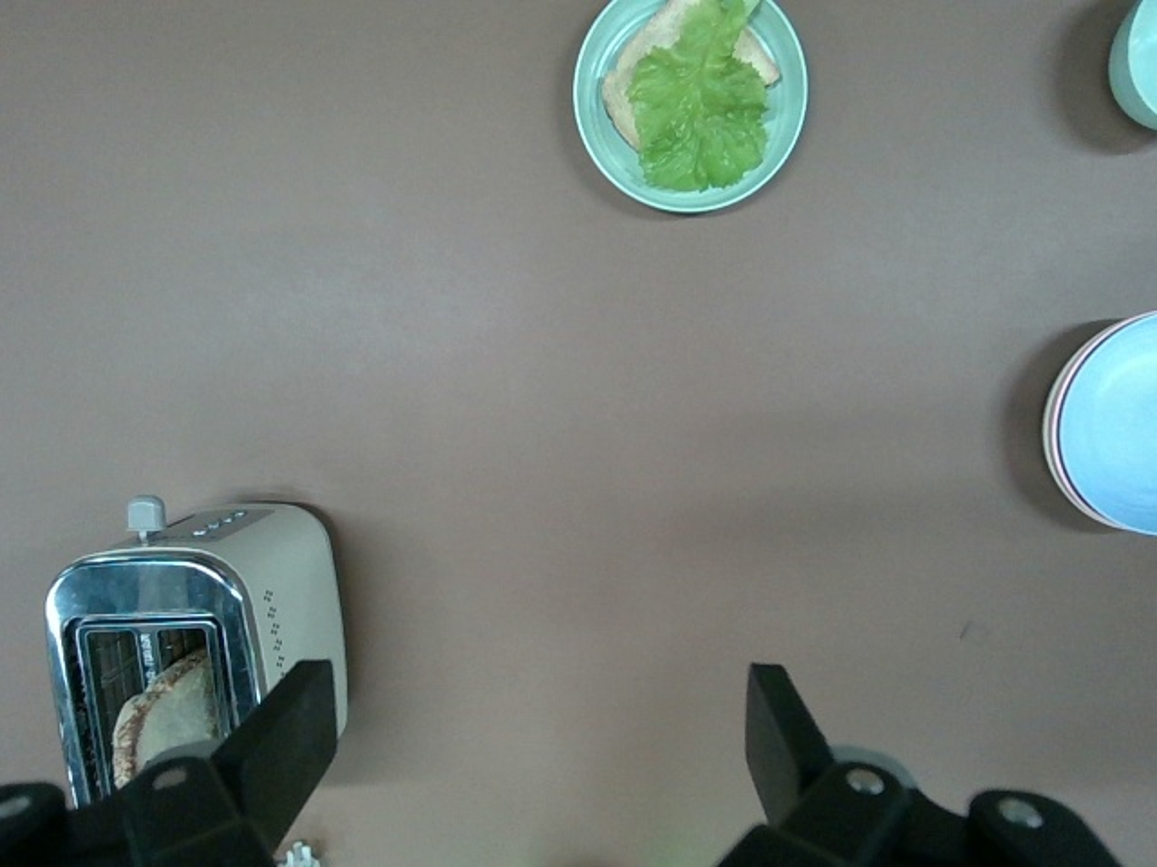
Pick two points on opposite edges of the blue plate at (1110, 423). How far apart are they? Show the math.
Physical size ~ 15.8 cm
Edges: (1106, 340), (1106, 519)
Size in pixels = 519 - 340 = 179 px
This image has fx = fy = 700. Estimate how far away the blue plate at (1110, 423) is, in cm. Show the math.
Depth = focal length * physical size / size in pixels = 700 * 15.8 / 179 = 61.8 cm
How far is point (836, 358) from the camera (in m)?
0.642
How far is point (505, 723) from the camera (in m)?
0.694
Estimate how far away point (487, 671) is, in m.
0.687
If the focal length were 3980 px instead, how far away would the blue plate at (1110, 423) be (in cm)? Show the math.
Depth = focal length * physical size / size in pixels = 3980 * 15.8 / 179 = 351.3 cm
